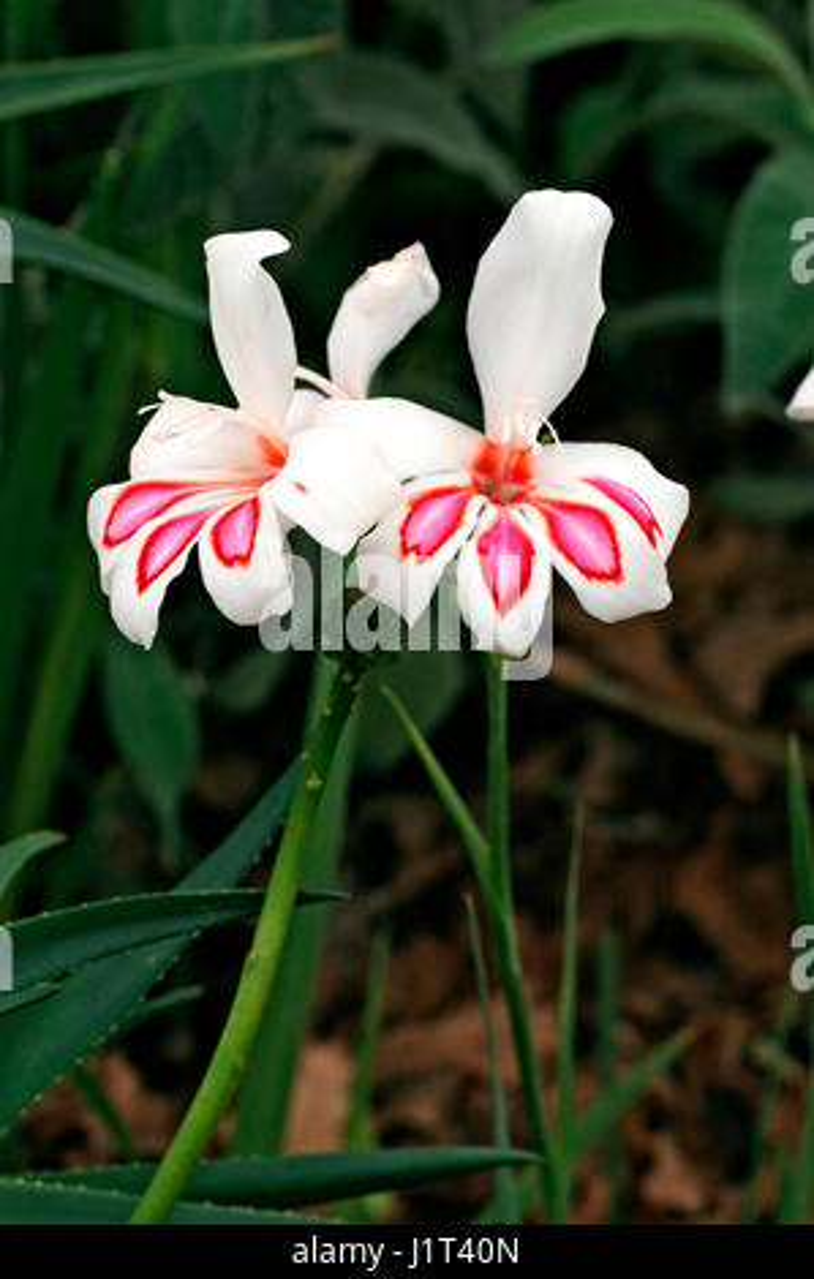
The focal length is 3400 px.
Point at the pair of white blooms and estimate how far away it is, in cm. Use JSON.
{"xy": [396, 453], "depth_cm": 53.8}
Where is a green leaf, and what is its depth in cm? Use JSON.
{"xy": [308, 1174], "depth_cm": 62.8}
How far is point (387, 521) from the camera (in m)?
0.529
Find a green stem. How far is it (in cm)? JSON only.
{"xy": [257, 964], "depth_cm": 54.7}
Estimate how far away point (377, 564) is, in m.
0.527
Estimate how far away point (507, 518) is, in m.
0.536
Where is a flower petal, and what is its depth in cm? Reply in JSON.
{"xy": [537, 303], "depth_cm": 55.6}
